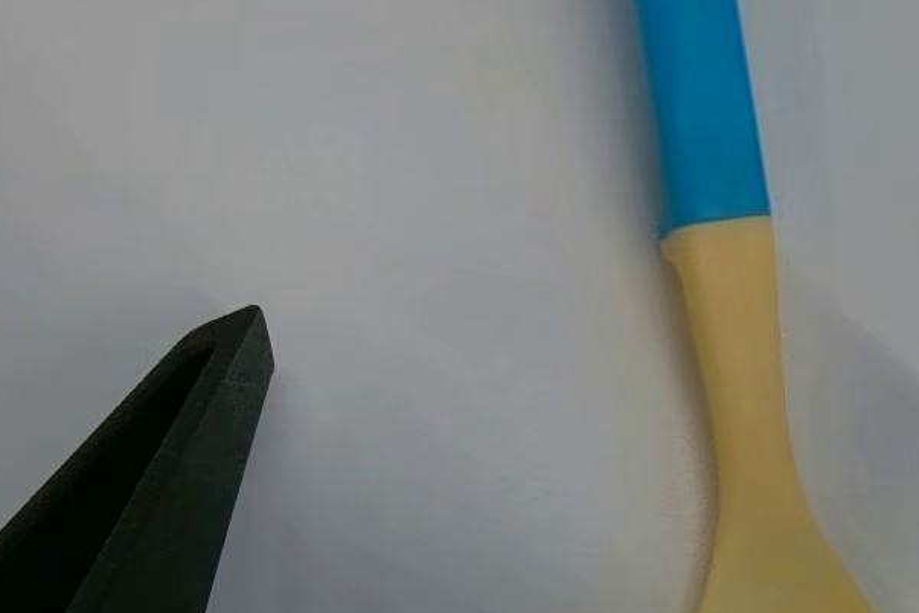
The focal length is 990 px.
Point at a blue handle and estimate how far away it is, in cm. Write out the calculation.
Location: (715, 136)
Opposite edges: (640, 30), (738, 17)
Size in pixels = sqrt((738 - 640)^2 + (30 - 17)^2) = 99 px
Actual size: about 1.5 cm
Distance from the camera = focal length * actual size / size in pixels = 990 * 1.5 / 99 = 15.0 cm
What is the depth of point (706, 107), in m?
0.15
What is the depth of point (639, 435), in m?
0.15
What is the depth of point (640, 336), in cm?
15.6
